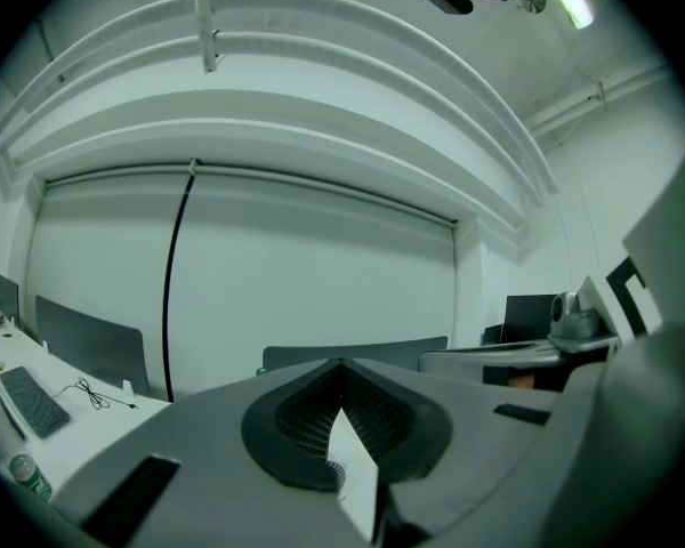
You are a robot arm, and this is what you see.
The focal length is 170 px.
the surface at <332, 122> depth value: 678 millimetres
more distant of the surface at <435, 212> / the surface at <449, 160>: the surface at <435, 212>
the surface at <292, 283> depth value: 765 millimetres
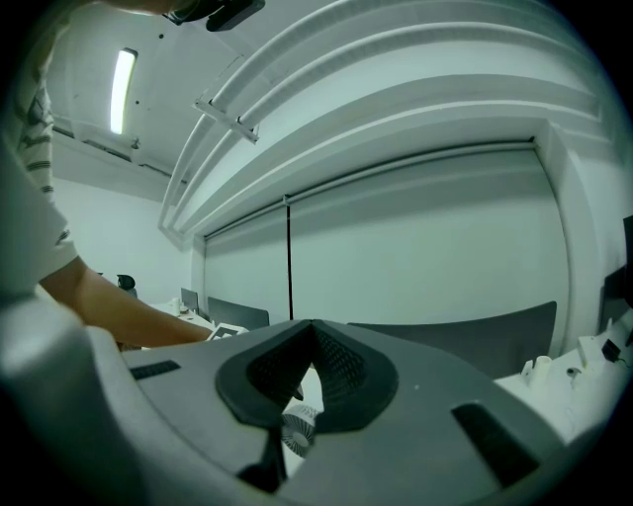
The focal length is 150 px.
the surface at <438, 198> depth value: 588 millimetres
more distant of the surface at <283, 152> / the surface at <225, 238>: the surface at <225, 238>
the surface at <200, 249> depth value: 1900 millimetres
